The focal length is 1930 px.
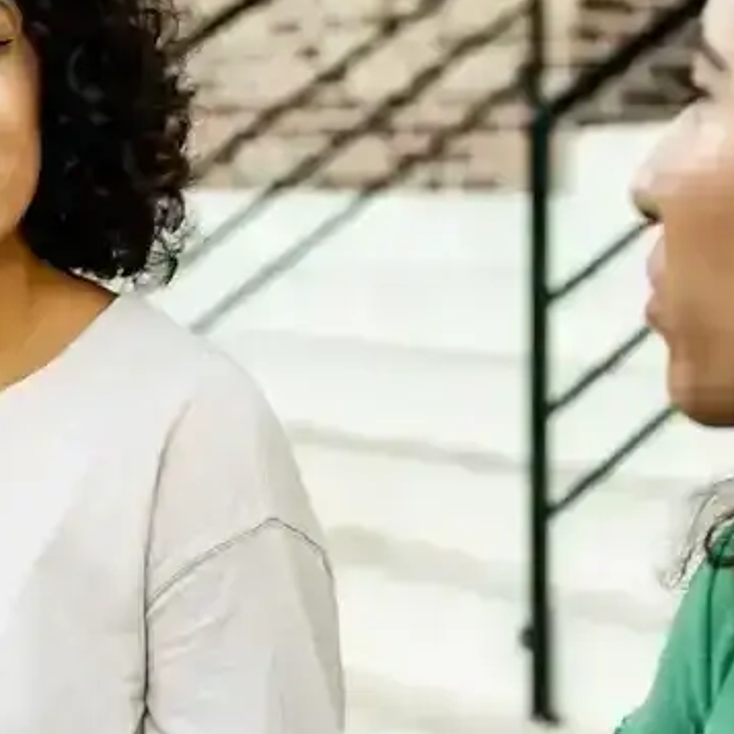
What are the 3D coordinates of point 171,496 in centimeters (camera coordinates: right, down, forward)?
(-11, 7, 104)

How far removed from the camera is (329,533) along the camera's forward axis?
12.5ft

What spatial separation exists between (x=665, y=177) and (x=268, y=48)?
496 centimetres

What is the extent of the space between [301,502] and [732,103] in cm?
41

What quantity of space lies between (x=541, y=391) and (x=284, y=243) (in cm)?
198

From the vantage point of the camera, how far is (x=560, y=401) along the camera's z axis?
125 inches

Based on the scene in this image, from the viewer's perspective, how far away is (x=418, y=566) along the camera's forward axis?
11.8 feet

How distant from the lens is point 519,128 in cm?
501

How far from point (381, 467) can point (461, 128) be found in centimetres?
146

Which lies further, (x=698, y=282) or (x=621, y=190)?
(x=621, y=190)

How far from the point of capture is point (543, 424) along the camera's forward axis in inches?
126

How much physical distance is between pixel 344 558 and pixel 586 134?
1.43 meters

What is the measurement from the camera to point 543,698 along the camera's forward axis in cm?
321

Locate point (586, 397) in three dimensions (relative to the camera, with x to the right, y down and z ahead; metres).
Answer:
(0.43, 0.06, 3.74)

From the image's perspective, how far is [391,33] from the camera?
4.89 meters

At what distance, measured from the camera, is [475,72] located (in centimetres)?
510

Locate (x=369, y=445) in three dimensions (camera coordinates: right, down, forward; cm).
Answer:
(0, 16, 391)

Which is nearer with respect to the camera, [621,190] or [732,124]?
[732,124]

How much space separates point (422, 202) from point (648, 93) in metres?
0.75

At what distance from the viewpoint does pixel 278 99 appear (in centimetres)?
558
